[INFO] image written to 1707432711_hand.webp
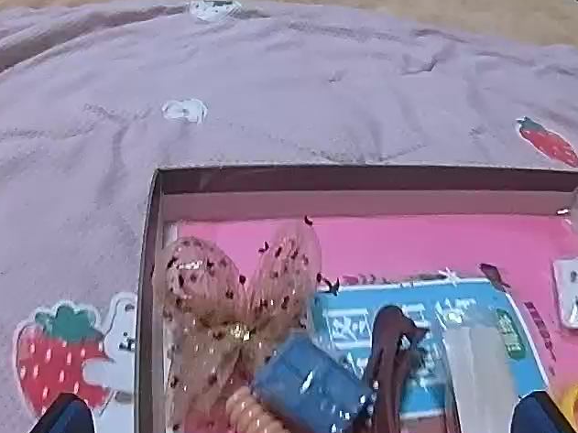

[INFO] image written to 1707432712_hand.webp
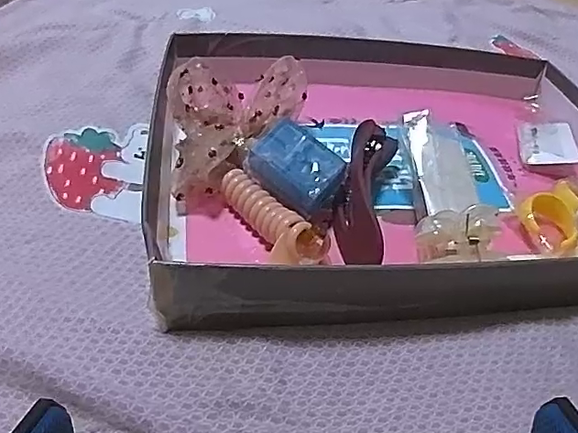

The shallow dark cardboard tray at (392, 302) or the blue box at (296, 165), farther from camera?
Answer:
the blue box
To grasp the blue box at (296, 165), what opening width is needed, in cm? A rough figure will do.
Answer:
5 centimetres
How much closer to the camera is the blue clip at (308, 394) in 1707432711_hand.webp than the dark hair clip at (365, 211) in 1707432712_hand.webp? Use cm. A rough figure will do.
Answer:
4 centimetres
